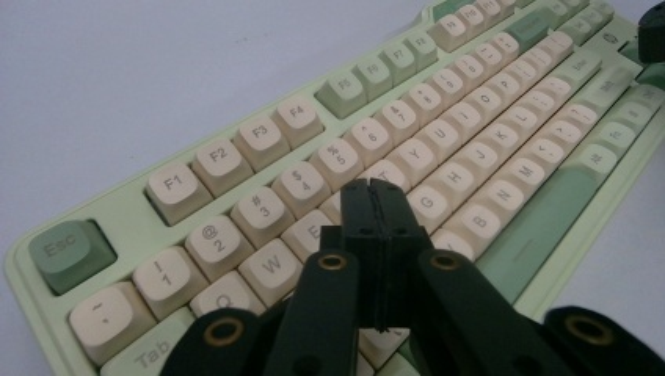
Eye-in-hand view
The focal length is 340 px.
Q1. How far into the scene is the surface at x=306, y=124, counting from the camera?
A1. approximately 5.7 in

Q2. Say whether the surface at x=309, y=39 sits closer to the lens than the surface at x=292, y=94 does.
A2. no

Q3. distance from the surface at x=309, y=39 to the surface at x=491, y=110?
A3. approximately 5.3 in

